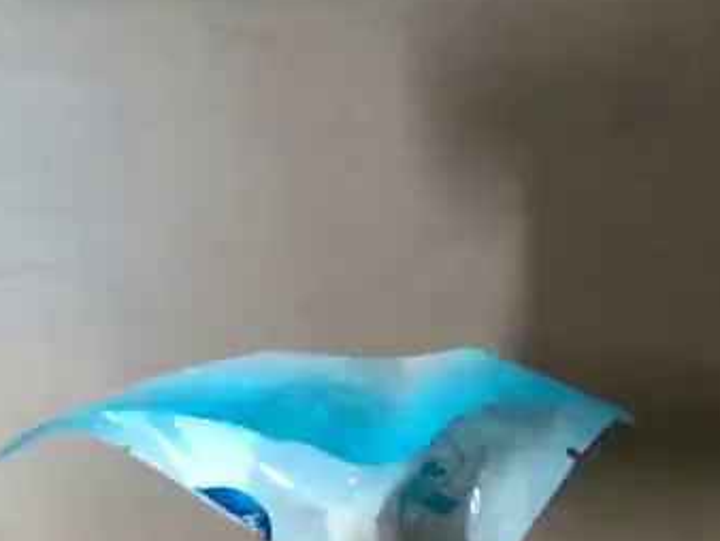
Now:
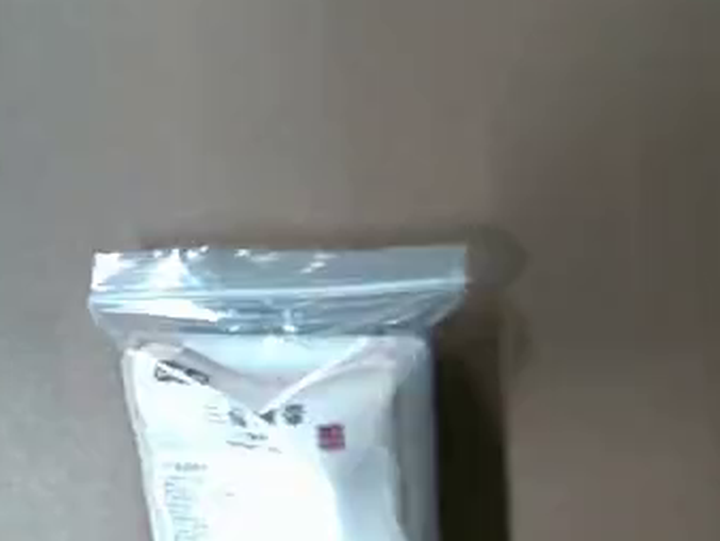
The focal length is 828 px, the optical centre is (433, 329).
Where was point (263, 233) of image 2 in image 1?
out of view
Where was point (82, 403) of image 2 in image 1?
out of view
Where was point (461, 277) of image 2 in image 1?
out of view
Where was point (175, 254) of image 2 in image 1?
out of view
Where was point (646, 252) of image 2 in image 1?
out of view
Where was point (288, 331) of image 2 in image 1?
out of view
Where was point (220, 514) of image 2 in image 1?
out of view
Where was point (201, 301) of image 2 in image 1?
out of view
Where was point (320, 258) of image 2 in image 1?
out of view
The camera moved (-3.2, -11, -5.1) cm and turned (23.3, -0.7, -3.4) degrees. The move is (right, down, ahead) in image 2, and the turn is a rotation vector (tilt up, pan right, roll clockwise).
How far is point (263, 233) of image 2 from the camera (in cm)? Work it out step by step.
Match in image 1: out of view, so can't triangulate
Depth: about 21.1 cm
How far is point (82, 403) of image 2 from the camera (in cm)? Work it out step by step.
Match in image 1: out of view, so can't triangulate
Depth: about 22.1 cm
